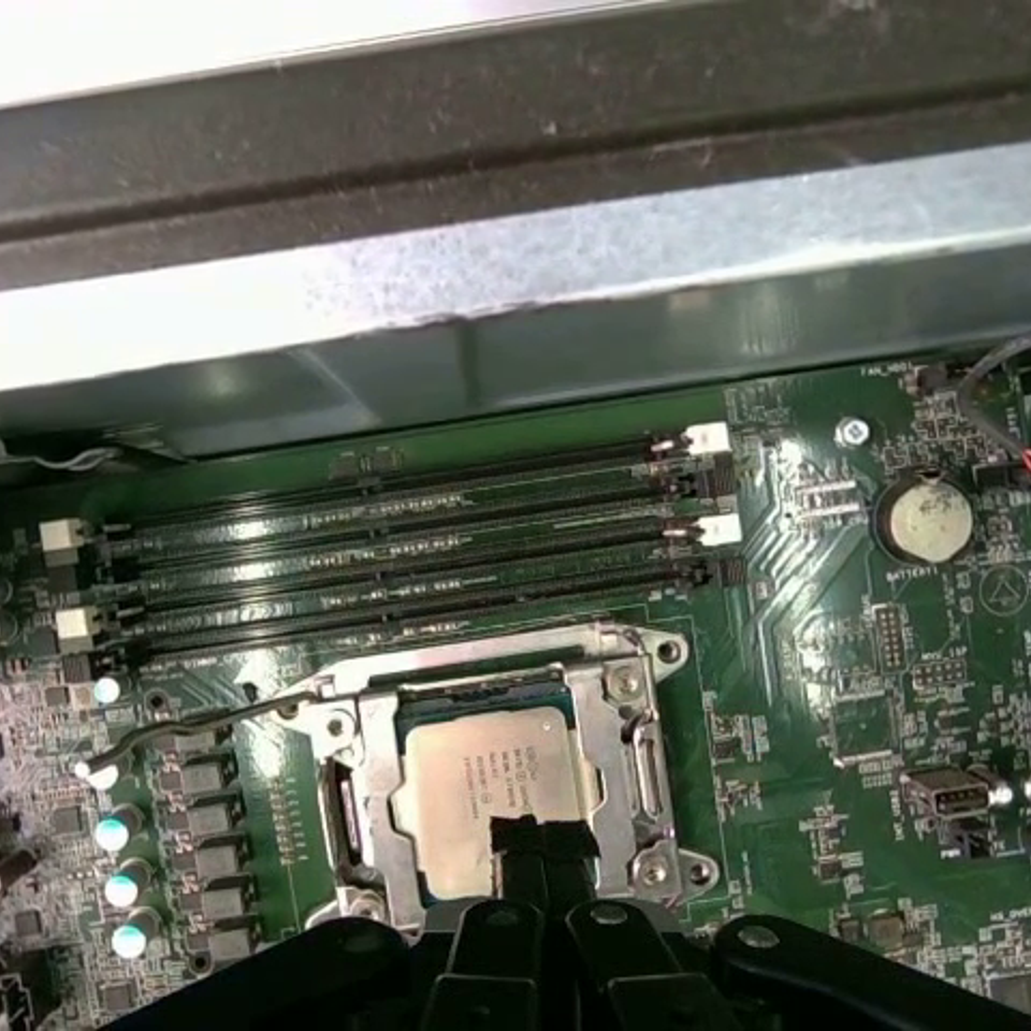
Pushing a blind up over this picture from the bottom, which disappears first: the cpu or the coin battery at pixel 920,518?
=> the cpu
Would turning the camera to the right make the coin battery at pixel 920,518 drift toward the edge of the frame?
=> no
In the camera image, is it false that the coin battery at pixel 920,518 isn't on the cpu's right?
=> yes
